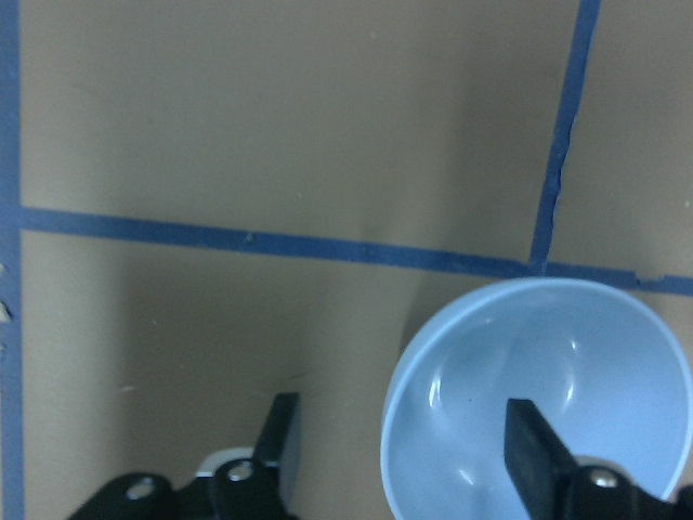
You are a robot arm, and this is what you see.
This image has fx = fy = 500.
> If you stretched a string from the point at 43,364 straight to the point at 524,425, how long would it be?
a) 5.3 centimetres
b) 2.7 centimetres
c) 10.5 centimetres
d) 20.6 centimetres
d
> Distance of the point at 373,100 relative to the point at 232,277?
a) 10.1 centimetres
b) 5.3 centimetres
c) 2.7 centimetres
a
> the camera and the point at 373,100 more than 14 centimetres apart?
a) No
b) Yes
b
> need distance the point at 138,290 to the point at 576,246
a) 20.7 centimetres
b) 10.0 centimetres
a
> How far back from the lens is the point at 576,246?
a) 12.3 centimetres
b) 6.2 centimetres
c) 48.8 centimetres
d) 24.5 centimetres
d
> Range to the point at 493,393?
a) 14.2 centimetres
b) 24.7 centimetres
b
